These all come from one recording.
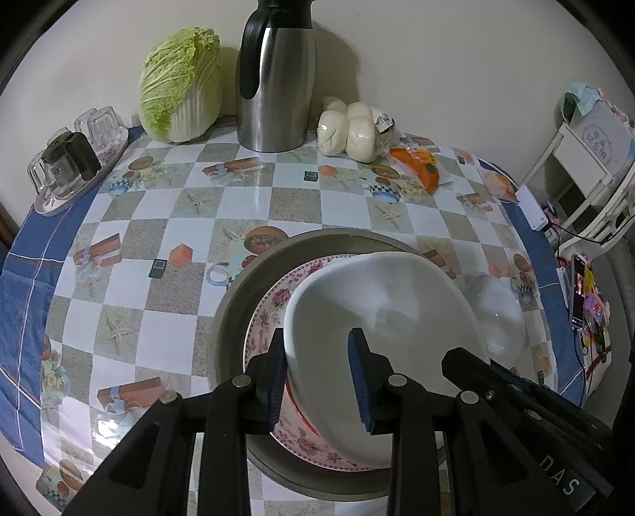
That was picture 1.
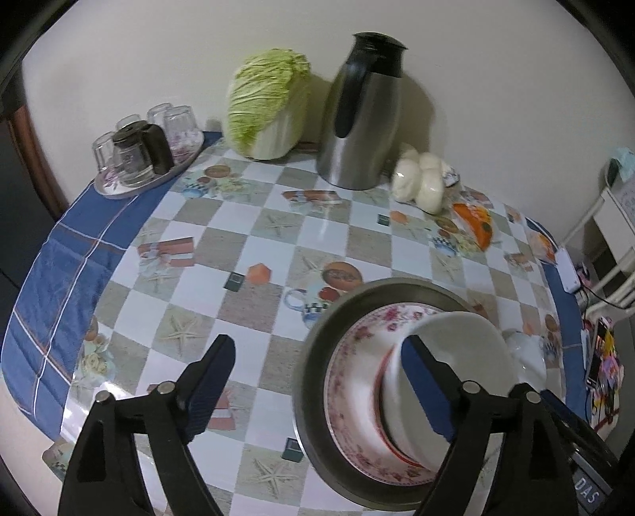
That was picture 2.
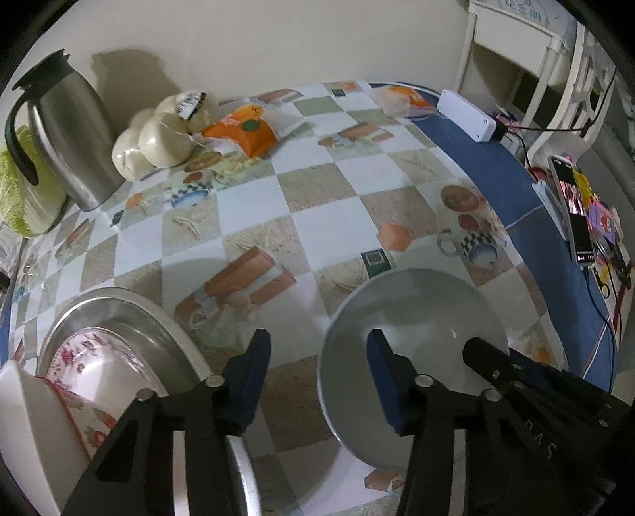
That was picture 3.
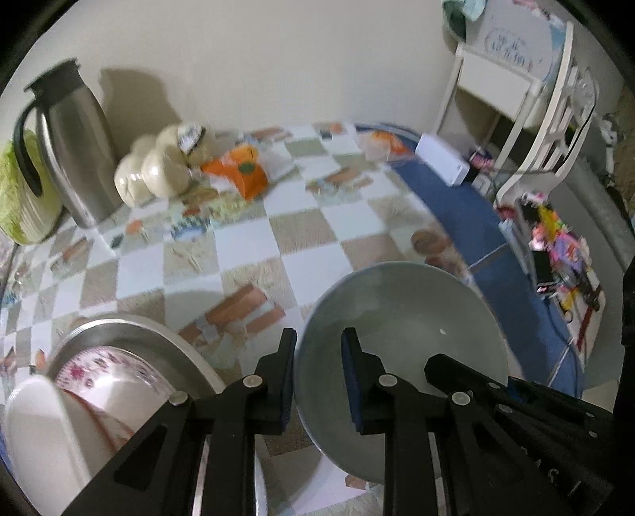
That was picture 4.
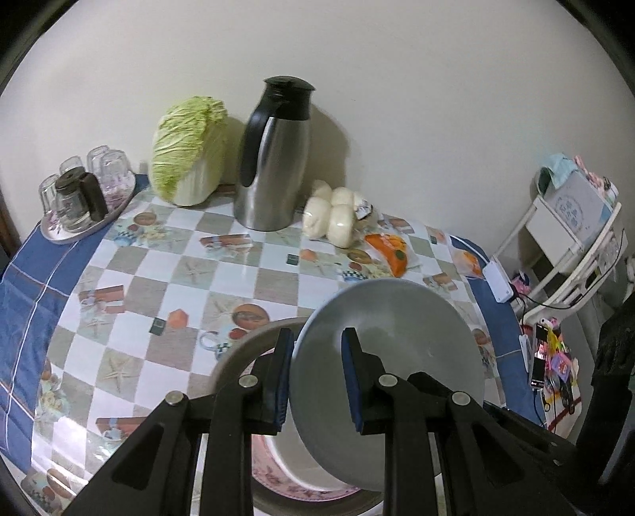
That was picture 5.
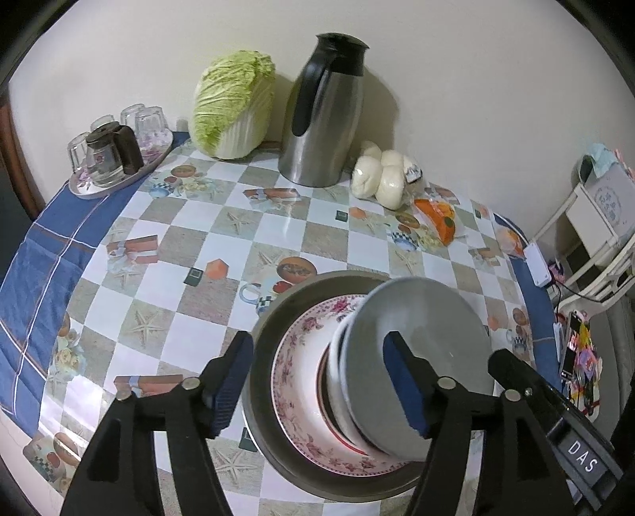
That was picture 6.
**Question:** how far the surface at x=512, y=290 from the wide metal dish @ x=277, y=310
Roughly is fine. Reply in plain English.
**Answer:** The direct distance between the surface at x=512, y=290 and the wide metal dish @ x=277, y=310 works out to 48 centimeters.

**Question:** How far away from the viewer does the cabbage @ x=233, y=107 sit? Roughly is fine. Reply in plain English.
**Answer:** From the viewpoint of this photo, the cabbage @ x=233, y=107 is 30 centimeters away.

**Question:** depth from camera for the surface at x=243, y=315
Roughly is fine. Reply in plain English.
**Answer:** The picture puts the surface at x=243, y=315 at a depth of 27 centimeters.

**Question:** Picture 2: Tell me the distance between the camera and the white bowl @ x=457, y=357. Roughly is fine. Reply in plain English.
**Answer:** From where the picture was taken, the white bowl @ x=457, y=357 is about 16 centimeters away.

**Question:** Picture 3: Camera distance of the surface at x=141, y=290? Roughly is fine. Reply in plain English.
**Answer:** Along the camera's viewing axis, the surface at x=141, y=290 is 18 centimeters out.

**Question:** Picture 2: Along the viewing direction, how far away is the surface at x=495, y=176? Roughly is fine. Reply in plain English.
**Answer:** The distance between the camera and the surface at x=495, y=176 comes out to 44 centimeters.

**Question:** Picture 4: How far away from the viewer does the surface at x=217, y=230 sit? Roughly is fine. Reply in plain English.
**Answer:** Looking through the camera, the surface at x=217, y=230 is about 27 centimeters away.

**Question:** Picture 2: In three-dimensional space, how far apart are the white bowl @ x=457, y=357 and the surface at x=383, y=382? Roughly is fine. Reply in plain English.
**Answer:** Going straight from the white bowl @ x=457, y=357 to the surface at x=383, y=382 covers 7 centimeters.

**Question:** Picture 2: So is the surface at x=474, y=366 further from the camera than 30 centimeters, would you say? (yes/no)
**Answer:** No.

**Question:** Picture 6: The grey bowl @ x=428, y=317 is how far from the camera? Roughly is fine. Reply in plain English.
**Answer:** The grey bowl @ x=428, y=317 has a depth from the camera of 15 centimeters.

